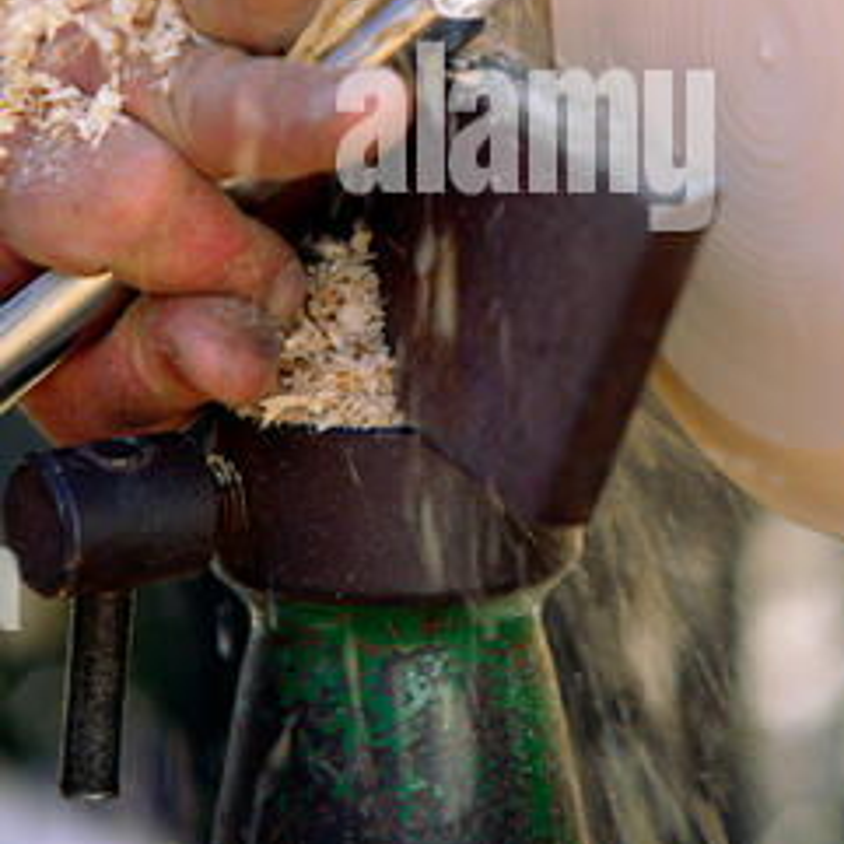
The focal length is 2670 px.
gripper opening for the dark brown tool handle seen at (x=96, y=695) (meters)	0.013
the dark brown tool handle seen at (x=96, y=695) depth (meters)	0.601
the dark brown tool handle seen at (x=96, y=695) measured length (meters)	0.046
